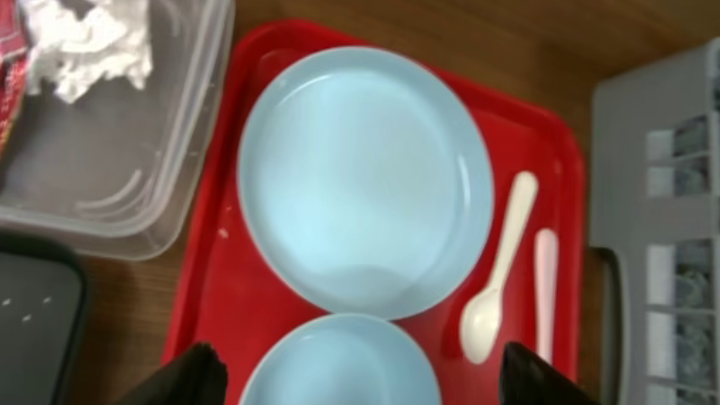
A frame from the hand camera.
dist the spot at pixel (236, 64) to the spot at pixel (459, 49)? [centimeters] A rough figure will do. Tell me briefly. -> Approximately 19 centimetres.
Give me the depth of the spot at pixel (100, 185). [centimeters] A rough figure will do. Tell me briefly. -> About 26 centimetres from the camera.
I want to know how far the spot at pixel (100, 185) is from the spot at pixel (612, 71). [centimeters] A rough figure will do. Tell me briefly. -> I'd say 46 centimetres.
